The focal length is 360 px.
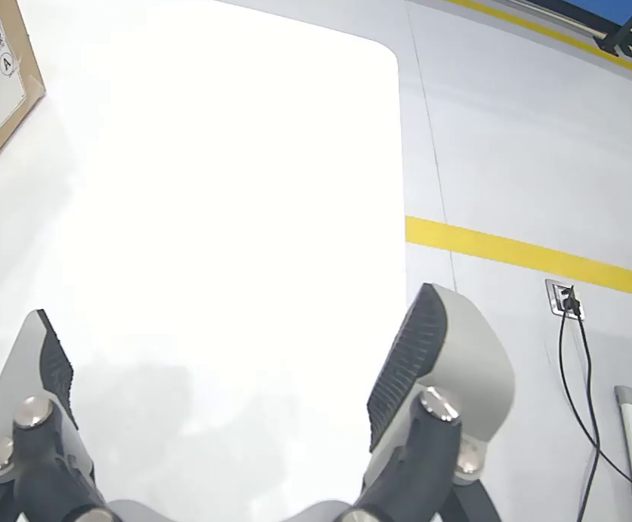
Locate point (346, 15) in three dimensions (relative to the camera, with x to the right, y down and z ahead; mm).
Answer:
(142, -1083, 1670)

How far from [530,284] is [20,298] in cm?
130.8

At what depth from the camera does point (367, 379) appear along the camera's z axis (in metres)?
0.244

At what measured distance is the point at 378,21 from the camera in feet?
5.615

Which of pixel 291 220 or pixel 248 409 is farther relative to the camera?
pixel 291 220

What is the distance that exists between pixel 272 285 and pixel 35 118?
233 millimetres

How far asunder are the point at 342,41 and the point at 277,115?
0.524ft

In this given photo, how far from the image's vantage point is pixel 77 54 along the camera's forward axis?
29.9 cm

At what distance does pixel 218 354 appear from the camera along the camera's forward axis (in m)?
0.221

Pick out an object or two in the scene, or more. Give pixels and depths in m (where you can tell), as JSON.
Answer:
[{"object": "floor socket", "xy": [562, 297], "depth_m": 1.227}, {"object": "thin black cable", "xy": [567, 388]}]

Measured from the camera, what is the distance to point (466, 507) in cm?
8.1

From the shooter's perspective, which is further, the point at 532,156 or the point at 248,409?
the point at 532,156

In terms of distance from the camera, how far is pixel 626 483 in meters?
0.978

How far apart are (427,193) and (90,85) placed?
1123 mm

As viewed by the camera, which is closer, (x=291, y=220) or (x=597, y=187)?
(x=291, y=220)

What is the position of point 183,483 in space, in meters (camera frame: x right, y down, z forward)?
(-0.071, 0.122, 0.184)

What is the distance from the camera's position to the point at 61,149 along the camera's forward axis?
25.1 centimetres

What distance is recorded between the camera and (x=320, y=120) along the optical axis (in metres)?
0.347
